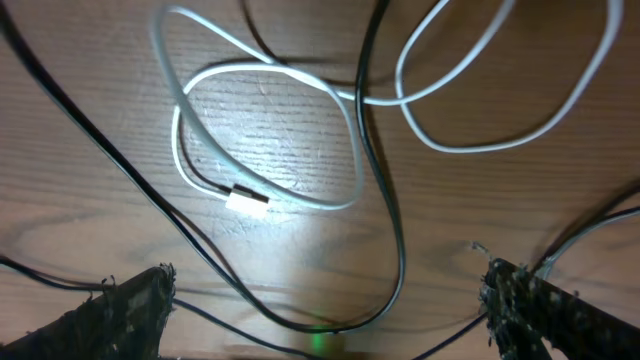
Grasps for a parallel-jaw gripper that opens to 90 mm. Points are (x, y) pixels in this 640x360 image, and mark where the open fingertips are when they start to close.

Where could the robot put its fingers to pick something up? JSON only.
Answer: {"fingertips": [[174, 246], [211, 225]]}

